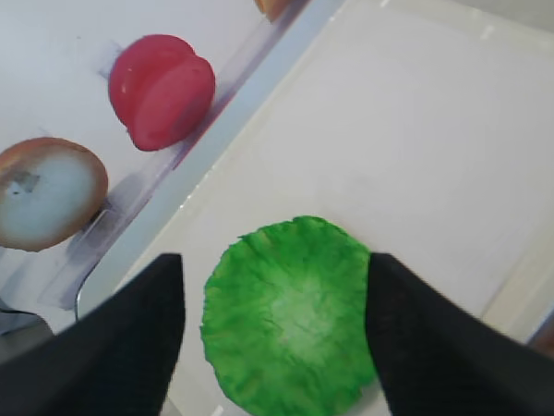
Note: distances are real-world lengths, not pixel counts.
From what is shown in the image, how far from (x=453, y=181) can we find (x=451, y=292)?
69 mm

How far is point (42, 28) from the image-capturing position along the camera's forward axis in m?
0.516

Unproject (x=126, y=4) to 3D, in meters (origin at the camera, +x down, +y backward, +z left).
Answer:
(-0.214, -0.469, 0.158)

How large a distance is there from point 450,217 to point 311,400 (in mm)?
136

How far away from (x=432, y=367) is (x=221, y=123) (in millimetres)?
291

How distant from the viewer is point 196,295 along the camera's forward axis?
332mm

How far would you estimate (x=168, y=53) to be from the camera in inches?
12.41

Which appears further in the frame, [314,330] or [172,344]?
[314,330]

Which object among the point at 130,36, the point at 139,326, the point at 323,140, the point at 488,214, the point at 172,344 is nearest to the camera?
the point at 139,326

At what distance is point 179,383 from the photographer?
31.7 cm

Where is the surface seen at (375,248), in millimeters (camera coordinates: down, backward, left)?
(26, -293, -64)

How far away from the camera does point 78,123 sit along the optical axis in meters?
0.444

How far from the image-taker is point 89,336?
7.9 centimetres

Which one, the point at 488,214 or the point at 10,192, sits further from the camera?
the point at 10,192

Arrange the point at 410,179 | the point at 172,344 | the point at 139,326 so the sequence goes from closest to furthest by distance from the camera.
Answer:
the point at 139,326, the point at 172,344, the point at 410,179

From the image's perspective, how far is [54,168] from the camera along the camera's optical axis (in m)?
0.333

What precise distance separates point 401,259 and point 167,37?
8.90 inches

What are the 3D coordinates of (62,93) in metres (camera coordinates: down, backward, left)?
(-0.119, -0.468, 0.223)

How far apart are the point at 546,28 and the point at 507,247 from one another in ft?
0.478

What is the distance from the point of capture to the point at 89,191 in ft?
1.199

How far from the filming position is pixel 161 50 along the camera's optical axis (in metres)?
0.316

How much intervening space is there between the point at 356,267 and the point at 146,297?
0.199 meters

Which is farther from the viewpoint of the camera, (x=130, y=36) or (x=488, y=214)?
(x=130, y=36)
